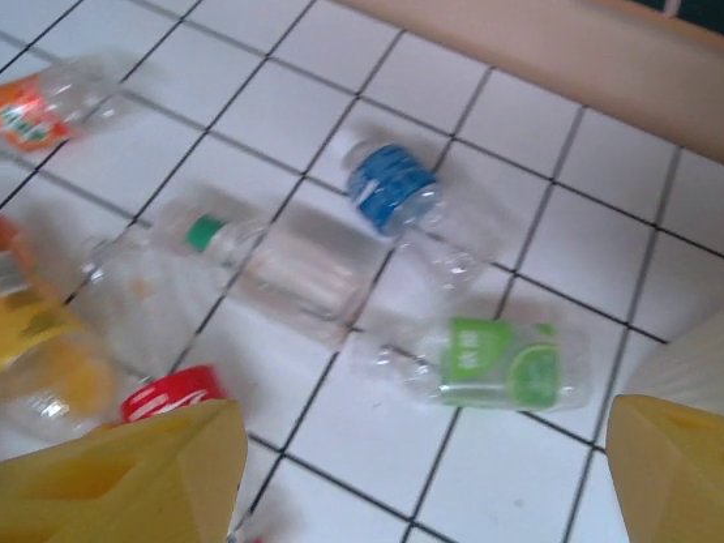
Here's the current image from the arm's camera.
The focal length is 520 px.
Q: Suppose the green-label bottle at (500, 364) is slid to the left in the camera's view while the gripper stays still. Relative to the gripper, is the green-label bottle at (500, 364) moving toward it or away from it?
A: Toward it
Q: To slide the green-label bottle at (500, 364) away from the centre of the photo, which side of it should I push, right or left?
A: Left
